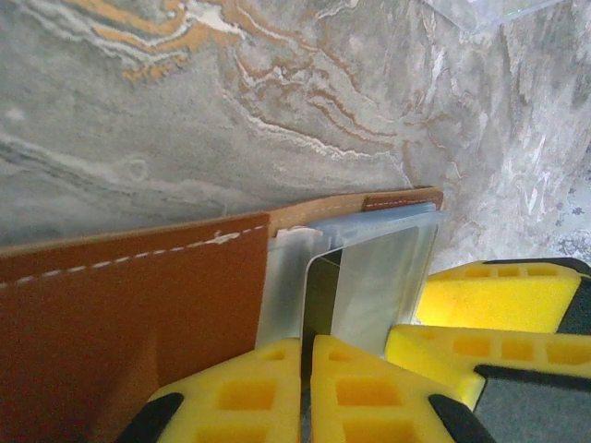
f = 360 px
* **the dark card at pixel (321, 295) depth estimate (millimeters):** 97
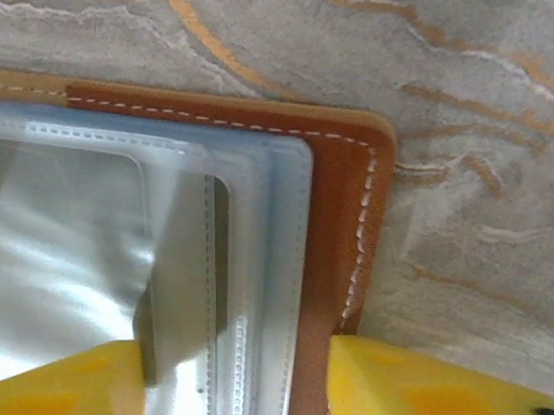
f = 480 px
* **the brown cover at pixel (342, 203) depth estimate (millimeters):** 82
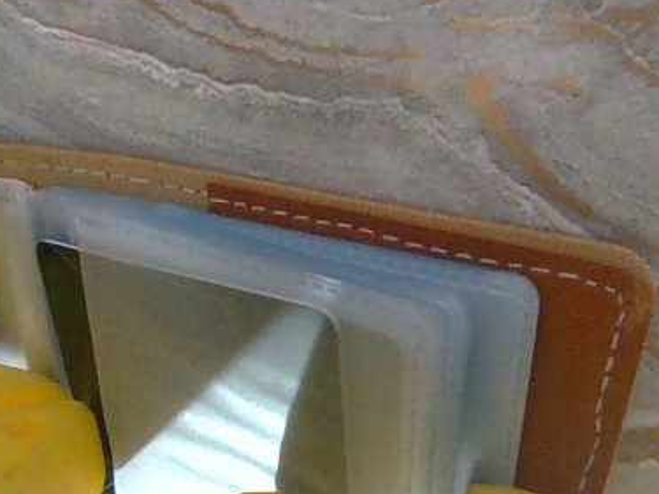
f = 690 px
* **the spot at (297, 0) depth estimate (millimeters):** 82
